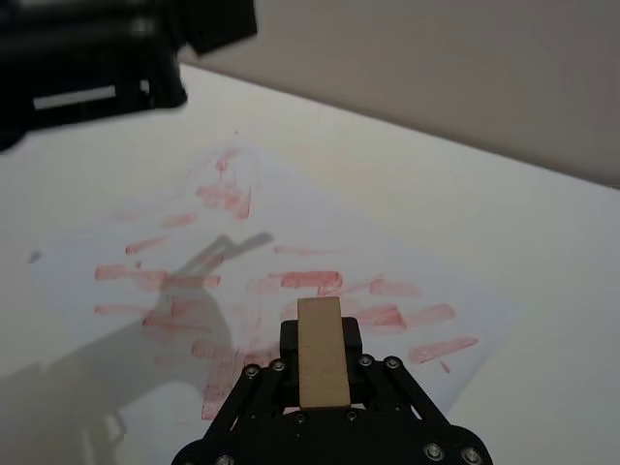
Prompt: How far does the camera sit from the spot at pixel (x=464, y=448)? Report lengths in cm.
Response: 9.9 cm

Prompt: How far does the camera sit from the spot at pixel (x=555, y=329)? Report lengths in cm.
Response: 23.5 cm

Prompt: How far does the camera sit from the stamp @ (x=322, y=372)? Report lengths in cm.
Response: 13.9 cm

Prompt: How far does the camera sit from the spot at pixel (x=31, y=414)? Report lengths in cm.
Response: 21.9 cm

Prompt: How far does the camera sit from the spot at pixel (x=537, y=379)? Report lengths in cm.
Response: 21.5 cm

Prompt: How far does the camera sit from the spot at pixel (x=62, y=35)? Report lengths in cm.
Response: 9.1 cm

